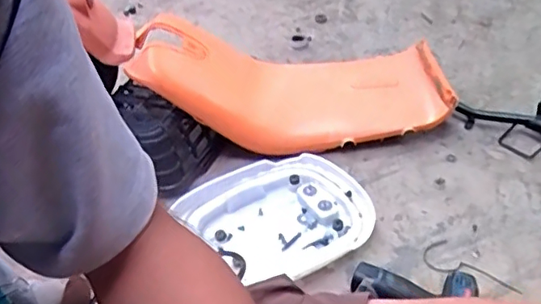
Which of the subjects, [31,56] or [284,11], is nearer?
[31,56]

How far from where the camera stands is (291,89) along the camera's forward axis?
49.16 inches

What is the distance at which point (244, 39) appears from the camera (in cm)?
143.9

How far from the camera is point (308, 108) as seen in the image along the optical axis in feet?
3.980

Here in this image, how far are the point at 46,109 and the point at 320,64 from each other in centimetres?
100.9

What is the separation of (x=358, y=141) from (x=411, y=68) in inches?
7.40

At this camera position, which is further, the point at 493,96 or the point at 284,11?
the point at 284,11

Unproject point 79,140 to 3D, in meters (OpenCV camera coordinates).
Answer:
(-0.099, -0.006, 0.290)

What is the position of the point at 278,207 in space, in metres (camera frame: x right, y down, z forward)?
(0.015, 0.100, 1.001)

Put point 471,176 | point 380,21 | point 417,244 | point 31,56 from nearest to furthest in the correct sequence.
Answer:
point 31,56
point 417,244
point 471,176
point 380,21

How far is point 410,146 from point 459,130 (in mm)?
103

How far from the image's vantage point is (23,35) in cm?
25.6

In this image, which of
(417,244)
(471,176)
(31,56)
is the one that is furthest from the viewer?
(471,176)

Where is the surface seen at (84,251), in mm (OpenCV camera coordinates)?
(-107, 57, 321)

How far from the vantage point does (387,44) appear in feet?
4.214

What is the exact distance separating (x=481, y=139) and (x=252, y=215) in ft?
1.525

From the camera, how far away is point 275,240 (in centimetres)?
95.9

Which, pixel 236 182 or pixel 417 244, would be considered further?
pixel 236 182

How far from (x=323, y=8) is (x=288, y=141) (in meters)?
0.511

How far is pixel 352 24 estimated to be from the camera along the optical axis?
1.422m

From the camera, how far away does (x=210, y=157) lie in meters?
1.102

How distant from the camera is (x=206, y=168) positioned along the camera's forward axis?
1.100m

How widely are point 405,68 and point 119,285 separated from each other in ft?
2.950
